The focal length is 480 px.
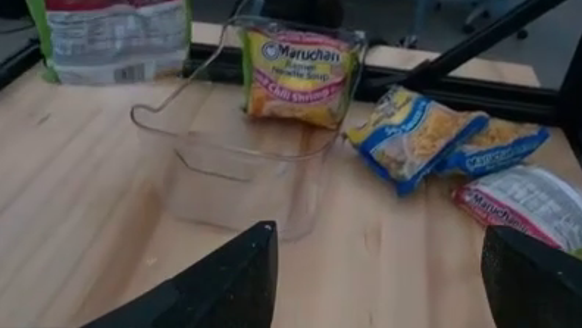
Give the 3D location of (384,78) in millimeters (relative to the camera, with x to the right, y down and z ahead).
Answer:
(129, -117, 646)

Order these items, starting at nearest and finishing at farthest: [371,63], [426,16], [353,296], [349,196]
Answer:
[353,296] → [349,196] → [371,63] → [426,16]

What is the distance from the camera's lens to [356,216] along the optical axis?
46.8 cm

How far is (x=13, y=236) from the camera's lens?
0.440 m

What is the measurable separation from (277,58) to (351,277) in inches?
9.92

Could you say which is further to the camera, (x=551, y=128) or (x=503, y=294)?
(x=551, y=128)

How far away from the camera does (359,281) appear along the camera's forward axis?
40.5 cm

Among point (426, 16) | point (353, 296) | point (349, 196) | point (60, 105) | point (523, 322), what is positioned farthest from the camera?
point (426, 16)

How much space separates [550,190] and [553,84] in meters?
0.331

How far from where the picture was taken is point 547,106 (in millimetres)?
628

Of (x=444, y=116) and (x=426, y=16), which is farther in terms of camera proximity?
(x=426, y=16)

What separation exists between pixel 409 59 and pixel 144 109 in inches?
15.93

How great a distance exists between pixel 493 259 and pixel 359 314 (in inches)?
11.87

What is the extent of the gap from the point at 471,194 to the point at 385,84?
8.61 inches

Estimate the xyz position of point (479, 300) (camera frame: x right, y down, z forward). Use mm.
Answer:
(162, 117, 391)

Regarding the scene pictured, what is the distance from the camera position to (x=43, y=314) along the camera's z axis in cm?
37.8

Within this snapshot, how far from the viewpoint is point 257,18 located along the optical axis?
0.564m

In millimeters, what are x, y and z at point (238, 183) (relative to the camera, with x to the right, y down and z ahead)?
(-42, 16, 401)

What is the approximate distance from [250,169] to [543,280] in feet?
1.053

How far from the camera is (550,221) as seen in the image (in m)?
0.418

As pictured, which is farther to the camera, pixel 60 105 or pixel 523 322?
pixel 60 105

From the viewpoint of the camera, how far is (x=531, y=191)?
0.444m

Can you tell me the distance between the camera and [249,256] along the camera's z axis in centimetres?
8.6
